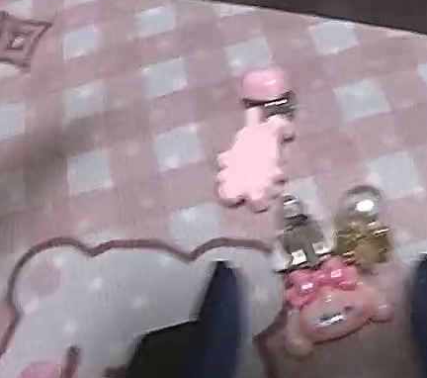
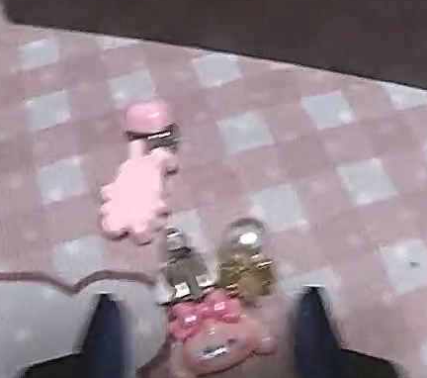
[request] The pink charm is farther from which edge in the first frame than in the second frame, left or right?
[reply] left
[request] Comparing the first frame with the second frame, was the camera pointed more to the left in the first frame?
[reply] yes
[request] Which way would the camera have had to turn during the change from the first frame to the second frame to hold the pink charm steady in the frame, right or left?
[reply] left
